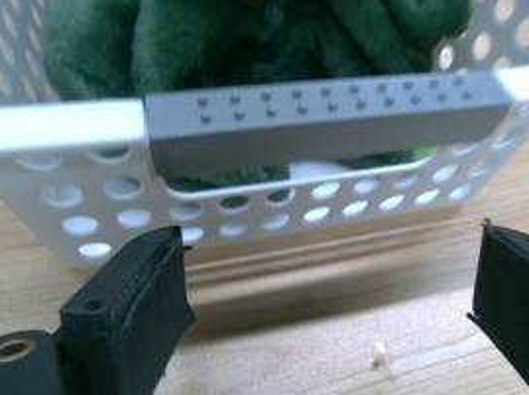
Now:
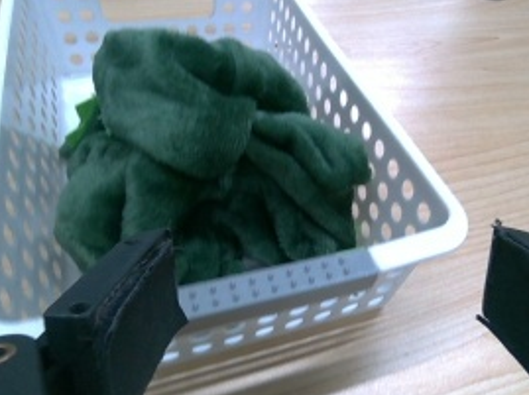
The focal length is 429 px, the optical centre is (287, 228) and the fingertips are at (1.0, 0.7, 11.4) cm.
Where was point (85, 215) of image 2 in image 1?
[83, 31]
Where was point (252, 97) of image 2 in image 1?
out of view
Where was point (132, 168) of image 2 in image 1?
out of view
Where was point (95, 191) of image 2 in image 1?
out of view
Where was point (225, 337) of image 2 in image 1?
[265, 213]
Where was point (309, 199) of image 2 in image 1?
[384, 48]
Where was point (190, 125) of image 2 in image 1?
out of view
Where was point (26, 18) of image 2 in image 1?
out of view
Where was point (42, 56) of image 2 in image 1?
out of view
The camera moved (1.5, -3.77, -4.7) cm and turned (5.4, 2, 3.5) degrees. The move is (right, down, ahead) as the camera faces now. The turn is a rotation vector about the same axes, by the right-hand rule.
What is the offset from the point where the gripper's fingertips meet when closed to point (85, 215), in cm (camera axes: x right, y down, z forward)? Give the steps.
Same point in image 1: (83, 31)
Lens distortion: small
Without the rotation = (83, 31) rotated by (-5.4, -2, -3.5) degrees = (62, 88)
Parallax in y = 88 - 215 = -127 px
Pixels from centre = 88 - 228 = -140 px
Depth = (focal length × move down - pixels from centre × move ahead) / parallax = (429 × (-3.77) - (-140) × (-4.7)) / (-127) = (-1617.33 - 658) / (-127) = -2275.33 / (-127) = 17.9 cm
Right of the camera = (x - centre x) × depth / focal length = (85 - 287) × 17.9 / 429 = -8.4 cm
Down from the camera = (y - centre y) × depth / focal length = (215 - 228) × 17.9 / 429 = -0.5 cm
Offset = (right, down, depth) - fingertips = (-8.4, -0.5, 17.9) - (1.0, 0.7, 11.4) = (-9.4, -1.2, 6.5) cm
Would closing now pinch that exact spot? no
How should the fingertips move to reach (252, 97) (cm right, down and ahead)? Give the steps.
Same point in image 1: out of view, so can't triangulate
Estimated depth ≈ 20.0 cm
Right of the camera = (x - centre x) × depth / focal length = (252 - 287) × 20.0 / 429 = -1.6 cm
Down from the camera = (y - centre y) × depth / focal length = (97 - 228) × 20.0 / 429 = -6.1 cm
Offset = (right, down, depth) - fingertips = (-1.6, -6.1, 20.0) - (1.0, 0.7, 11.4) = (-2.6, -6.8, 8.6) cm
Would closing now pinch that exact spot? no
